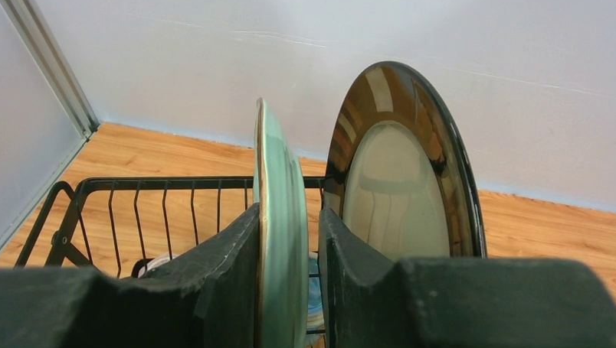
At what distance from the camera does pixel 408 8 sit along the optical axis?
43.0cm

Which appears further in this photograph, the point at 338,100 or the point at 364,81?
the point at 338,100

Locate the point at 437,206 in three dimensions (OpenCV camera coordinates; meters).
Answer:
(0.056, 0.014, 0.142)

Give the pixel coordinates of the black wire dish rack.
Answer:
(175, 182)

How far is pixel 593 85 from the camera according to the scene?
1.554ft

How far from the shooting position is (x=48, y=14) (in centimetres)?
50.3

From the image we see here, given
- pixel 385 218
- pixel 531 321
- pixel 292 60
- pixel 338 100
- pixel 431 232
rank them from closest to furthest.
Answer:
pixel 531 321 → pixel 431 232 → pixel 385 218 → pixel 292 60 → pixel 338 100

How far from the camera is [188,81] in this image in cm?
56.6

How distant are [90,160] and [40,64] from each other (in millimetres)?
176

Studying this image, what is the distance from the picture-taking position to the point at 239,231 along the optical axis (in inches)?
4.20

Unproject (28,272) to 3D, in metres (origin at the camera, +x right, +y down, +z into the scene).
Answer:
(-0.029, 0.010, 0.034)

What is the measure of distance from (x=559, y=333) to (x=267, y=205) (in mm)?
102

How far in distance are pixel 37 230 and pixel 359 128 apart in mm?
236

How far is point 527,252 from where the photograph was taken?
1.888 feet

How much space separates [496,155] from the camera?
598mm

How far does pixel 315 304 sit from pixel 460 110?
392 mm

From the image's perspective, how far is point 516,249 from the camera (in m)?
0.578

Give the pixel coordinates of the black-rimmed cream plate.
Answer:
(401, 189)

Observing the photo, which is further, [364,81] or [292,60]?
[292,60]
